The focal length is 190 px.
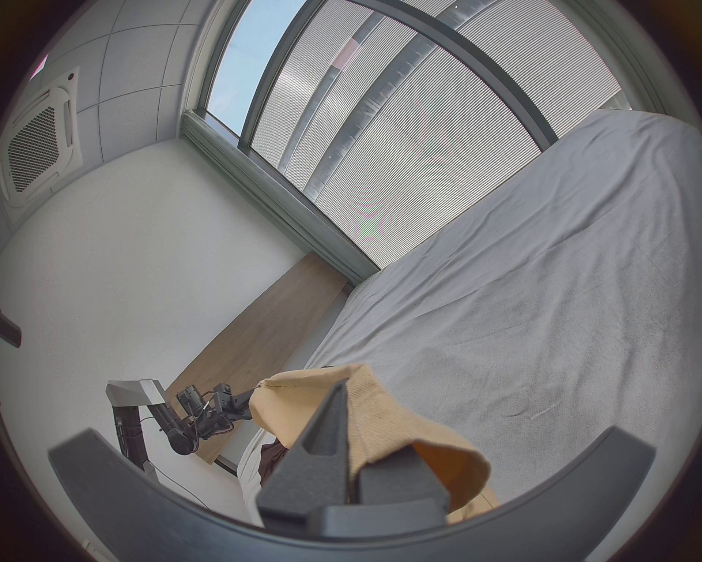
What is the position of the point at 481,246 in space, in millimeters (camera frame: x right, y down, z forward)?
(426, -114, 536)

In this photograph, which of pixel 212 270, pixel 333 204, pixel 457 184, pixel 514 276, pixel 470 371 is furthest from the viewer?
pixel 333 204

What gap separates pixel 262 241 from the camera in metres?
1.399

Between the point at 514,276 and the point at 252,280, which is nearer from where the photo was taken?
the point at 514,276

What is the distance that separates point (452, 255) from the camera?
0.654m

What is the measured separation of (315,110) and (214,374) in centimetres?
169.4

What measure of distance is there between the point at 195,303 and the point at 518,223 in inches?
59.82

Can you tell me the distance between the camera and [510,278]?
0.343 m

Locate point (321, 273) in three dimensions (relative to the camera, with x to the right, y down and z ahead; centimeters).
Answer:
(-22.1, -6.1, 147.1)

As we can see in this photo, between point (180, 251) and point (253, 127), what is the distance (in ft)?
3.767

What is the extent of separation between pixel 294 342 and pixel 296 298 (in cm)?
30.3

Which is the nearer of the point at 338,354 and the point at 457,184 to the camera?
the point at 338,354

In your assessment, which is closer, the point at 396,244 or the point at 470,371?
the point at 470,371

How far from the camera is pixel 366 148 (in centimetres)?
103.3

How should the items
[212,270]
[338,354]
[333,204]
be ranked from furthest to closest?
[333,204] → [212,270] → [338,354]

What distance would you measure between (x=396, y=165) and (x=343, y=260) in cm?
76.2

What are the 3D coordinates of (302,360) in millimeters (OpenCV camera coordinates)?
(-293, 491, 1103)

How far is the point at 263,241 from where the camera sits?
4.603 ft

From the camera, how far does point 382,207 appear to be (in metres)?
1.215

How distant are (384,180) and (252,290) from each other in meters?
1.114

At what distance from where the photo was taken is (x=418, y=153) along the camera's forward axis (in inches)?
36.65

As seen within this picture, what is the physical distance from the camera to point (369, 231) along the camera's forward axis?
1.357 meters

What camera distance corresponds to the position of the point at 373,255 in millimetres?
1453
